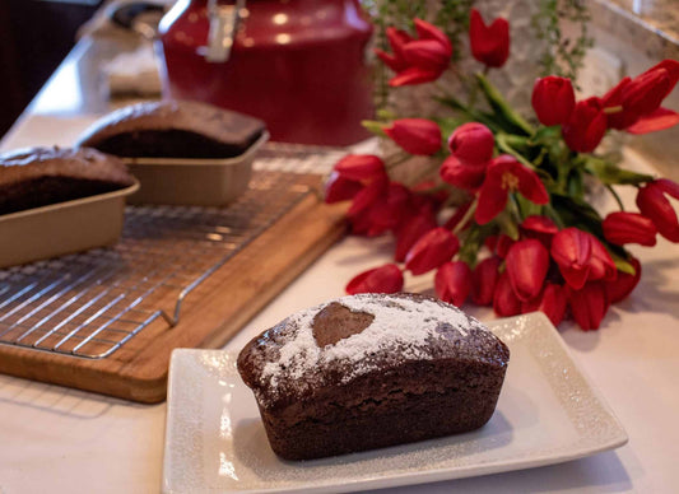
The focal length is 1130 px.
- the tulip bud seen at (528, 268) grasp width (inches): 1.1
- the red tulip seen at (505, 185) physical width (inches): 1.9
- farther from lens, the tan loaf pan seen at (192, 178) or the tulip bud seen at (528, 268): tan loaf pan
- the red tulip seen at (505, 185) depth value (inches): 29.6
